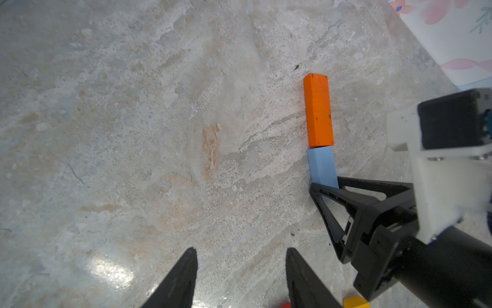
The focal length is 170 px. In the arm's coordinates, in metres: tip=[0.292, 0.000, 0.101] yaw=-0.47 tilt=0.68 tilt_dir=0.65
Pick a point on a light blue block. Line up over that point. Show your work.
Light blue block: at (320, 155)
Spot straight below the gripper: (214, 220)
Gap right in the picture ~ 0.127 m
Gap up in the picture ~ 0.067 m
Picture right, in the arm's axes = (cos(yaw), sin(yaw)) = (cos(-0.47), sin(-0.47)) = (0.892, -0.453)
Picture up, in the arm's axes = (-sin(yaw), cos(yaw)) = (0.453, 0.892)
Move = gap right * picture right + gap up * picture up = 0.127 * (0.892, -0.453) + 0.067 * (0.453, 0.892) = (0.144, 0.002) m
Target = tip + move = (0.292, 0.000) + (0.144, 0.002) = (0.436, 0.002) m
Length of the move = sqrt(0.144**2 + 0.002**2) = 0.144 m
Lined up before the move (within 0.02 m)? 0.144 >= 0.02, so no
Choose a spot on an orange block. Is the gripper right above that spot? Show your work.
Orange block: at (316, 91)
Spot straight below the gripper: (214, 220)
Gap right in the picture ~ 0.125 m
Gap up in the picture ~ 0.144 m
Picture right, in the arm's axes = (cos(yaw), sin(yaw)) = (cos(-0.47), sin(-0.47)) = (0.892, -0.453)
Picture up, in the arm's axes = (-sin(yaw), cos(yaw)) = (0.453, 0.892)
Move = gap right * picture right + gap up * picture up = 0.125 * (0.892, -0.453) + 0.144 * (0.453, 0.892) = (0.177, 0.072) m
Target = tip + move = (0.292, 0.000) + (0.177, 0.072) = (0.469, 0.072) m
Length of the move = sqrt(0.177**2 + 0.072**2) = 0.191 m
Lined up (within 0.02 m)? 0.191 >= 0.02, so no
